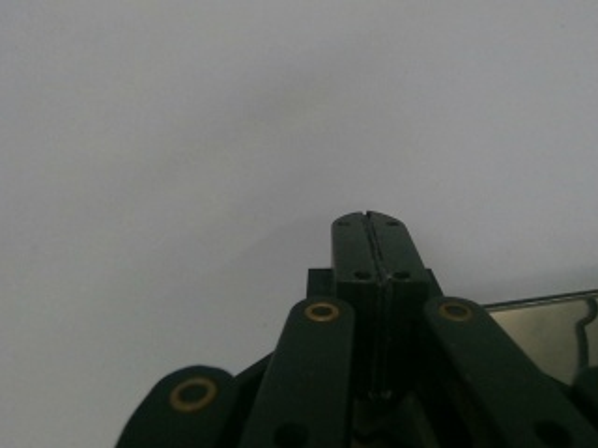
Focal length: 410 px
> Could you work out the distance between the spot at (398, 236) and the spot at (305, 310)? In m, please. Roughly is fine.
around 0.03 metres
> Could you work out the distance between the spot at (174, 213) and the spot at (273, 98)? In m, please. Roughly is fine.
around 0.05 metres
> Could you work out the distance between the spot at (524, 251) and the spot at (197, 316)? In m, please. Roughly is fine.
around 0.09 metres
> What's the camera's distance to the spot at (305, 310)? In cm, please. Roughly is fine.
around 7 centimetres
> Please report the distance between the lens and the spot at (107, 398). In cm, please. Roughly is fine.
around 11 centimetres
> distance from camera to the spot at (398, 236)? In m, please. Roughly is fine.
around 0.09 metres
